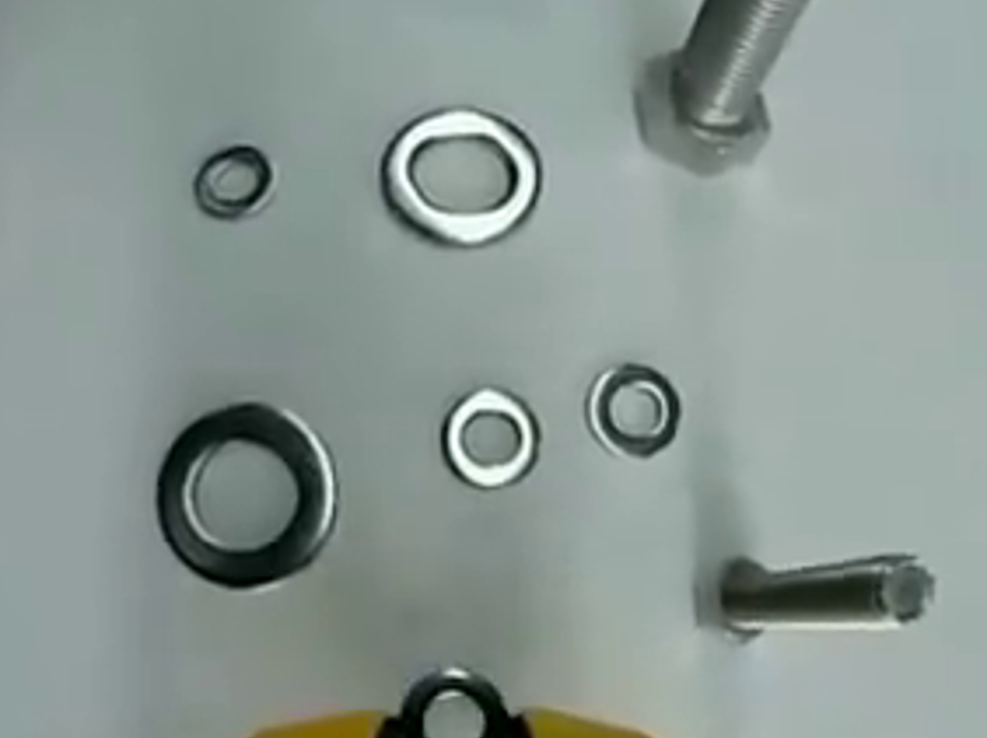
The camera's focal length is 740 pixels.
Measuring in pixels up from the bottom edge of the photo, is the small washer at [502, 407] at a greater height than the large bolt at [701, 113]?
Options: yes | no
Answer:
no
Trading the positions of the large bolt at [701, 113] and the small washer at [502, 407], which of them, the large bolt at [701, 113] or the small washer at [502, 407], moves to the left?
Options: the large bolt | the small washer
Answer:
the large bolt
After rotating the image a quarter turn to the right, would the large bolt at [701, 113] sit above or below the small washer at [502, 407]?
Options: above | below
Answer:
below
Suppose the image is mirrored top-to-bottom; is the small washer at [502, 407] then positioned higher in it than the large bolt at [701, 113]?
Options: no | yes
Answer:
yes
